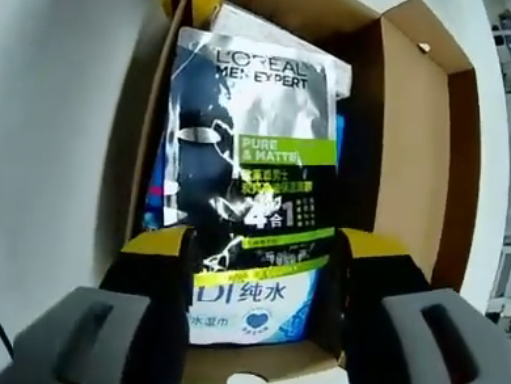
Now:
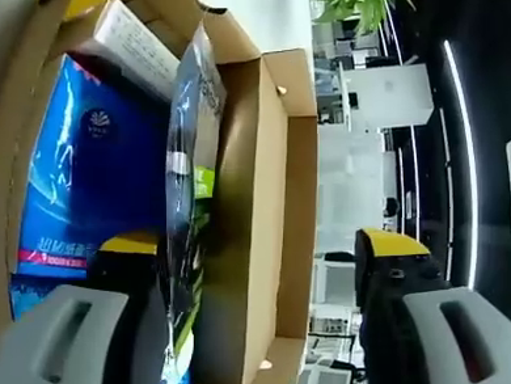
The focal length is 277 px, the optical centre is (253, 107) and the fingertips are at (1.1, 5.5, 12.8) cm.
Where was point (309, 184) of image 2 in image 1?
[474, 147]
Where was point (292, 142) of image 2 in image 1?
[454, 104]
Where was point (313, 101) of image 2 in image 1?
[464, 56]
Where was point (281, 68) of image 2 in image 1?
[411, 25]
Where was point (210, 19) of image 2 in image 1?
out of view
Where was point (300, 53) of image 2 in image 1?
[416, 4]
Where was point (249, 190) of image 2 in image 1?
[379, 159]
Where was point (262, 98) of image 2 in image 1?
[389, 58]
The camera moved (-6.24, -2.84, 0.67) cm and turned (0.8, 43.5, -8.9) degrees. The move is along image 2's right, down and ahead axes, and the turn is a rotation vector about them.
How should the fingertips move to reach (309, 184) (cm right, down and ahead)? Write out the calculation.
Same point in image 1: (474, 147)
Lens distortion: too large to triangulate
Depth ≈ 33.1 cm
Right of the camera ≈ 7.1 cm
Down from the camera ≈ 9.5 cm
Offset = (right, down, depth) - fingertips = (7.1, 9.5, 33.1) - (1.1, 5.5, 12.8) = (6.0, 4.0, 20.3) cm
Would the fingertips close on that exact spot? no
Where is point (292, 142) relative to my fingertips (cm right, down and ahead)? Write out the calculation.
Same point in image 1: (454, 104)
Lens distortion: too large to triangulate
Depth ≈ 35.1 cm
Right of the camera ≈ 5.1 cm
Down from the camera ≈ 4.4 cm
Offset = (right, down, depth) - fingertips = (5.1, 4.4, 35.1) - (1.1, 5.5, 12.8) = (4.0, -1.1, 22.3) cm
Would the fingertips close on that exact spot? no
